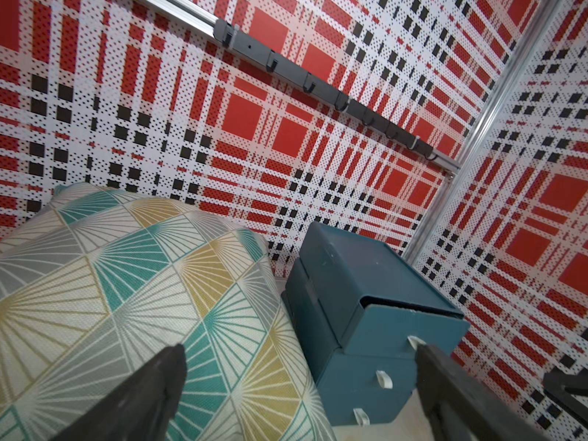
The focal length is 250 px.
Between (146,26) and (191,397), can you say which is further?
(146,26)

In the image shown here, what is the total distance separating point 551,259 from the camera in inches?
22.78

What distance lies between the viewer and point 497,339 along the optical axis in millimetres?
639

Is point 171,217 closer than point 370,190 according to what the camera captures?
Yes

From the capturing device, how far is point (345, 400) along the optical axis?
35.5cm

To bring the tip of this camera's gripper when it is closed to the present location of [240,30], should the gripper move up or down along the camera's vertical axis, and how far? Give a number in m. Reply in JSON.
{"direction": "up", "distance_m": 0.347}

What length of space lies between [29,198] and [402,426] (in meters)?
0.756

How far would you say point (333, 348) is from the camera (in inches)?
12.33

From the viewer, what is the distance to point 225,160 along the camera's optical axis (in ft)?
1.804

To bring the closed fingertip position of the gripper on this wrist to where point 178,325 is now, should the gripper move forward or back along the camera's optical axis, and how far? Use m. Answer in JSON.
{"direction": "forward", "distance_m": 0.162}

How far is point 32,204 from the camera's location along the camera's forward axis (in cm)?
45.5

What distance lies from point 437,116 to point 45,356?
0.873 meters

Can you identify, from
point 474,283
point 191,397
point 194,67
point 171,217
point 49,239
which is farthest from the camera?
point 474,283

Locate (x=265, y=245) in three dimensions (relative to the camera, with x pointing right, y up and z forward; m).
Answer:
(-0.065, -0.053, 0.572)

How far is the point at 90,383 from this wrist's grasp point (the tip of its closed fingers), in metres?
0.219

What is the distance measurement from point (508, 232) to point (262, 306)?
2.313 feet

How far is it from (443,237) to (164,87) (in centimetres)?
85.6

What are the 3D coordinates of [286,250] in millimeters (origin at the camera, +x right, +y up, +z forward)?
(-21, -82, 728)

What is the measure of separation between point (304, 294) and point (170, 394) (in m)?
0.337

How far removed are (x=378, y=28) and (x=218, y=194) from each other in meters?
0.494

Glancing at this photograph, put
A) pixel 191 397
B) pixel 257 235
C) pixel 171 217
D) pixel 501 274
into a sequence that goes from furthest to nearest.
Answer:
1. pixel 501 274
2. pixel 257 235
3. pixel 171 217
4. pixel 191 397

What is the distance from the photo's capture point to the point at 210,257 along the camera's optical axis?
34.6cm

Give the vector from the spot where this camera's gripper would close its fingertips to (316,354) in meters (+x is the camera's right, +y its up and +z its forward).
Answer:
(0.030, -0.122, 0.245)

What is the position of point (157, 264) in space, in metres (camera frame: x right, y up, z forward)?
(-0.156, -0.047, 0.287)

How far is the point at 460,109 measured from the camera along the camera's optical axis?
716 millimetres

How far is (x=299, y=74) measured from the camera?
47.4 cm

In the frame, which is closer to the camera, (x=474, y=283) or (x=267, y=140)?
(x=267, y=140)
